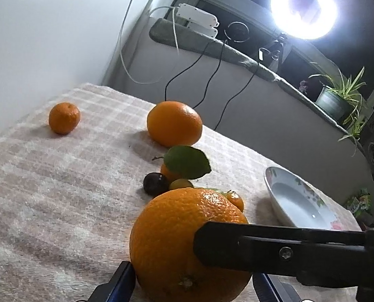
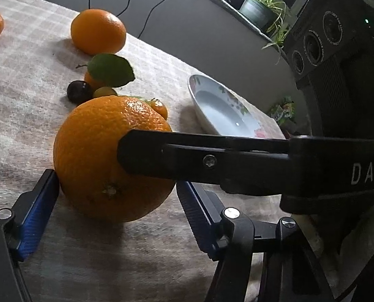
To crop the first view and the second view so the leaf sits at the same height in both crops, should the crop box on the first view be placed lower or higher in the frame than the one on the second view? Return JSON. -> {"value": "lower"}
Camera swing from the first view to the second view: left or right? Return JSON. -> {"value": "right"}
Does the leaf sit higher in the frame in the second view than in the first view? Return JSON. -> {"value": "yes"}
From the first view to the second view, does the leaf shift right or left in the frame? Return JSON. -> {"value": "left"}
